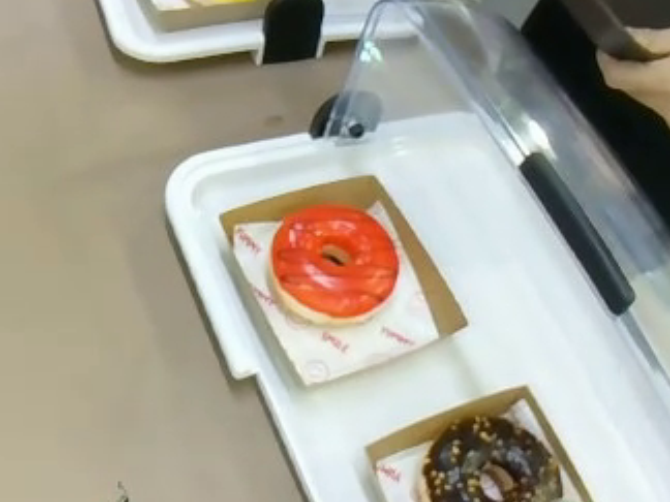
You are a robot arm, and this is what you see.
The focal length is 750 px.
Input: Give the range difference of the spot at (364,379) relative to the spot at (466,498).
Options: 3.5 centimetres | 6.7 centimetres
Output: 6.7 centimetres
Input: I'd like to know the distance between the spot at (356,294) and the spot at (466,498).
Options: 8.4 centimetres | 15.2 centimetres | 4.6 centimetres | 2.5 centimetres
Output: 15.2 centimetres
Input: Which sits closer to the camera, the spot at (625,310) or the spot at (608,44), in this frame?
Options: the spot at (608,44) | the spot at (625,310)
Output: the spot at (625,310)
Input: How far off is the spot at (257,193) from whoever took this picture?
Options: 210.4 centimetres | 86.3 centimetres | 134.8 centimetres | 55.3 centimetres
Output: 55.3 centimetres
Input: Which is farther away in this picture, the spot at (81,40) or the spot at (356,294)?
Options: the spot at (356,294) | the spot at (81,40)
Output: the spot at (81,40)
